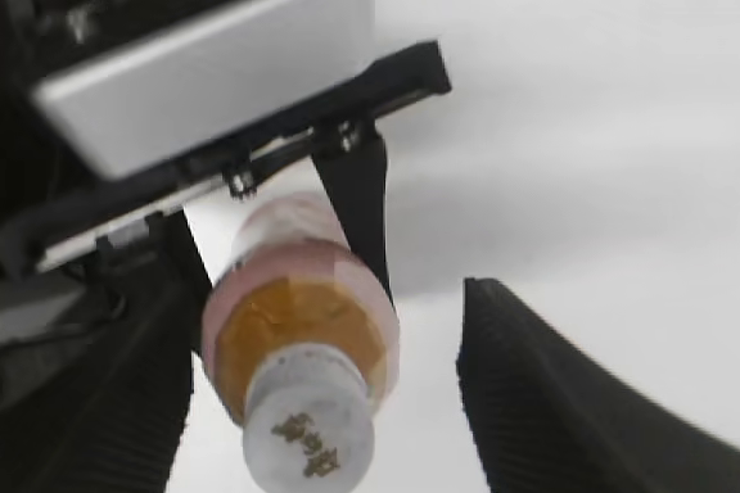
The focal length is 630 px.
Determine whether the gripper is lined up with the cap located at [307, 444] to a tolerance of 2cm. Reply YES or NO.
NO.
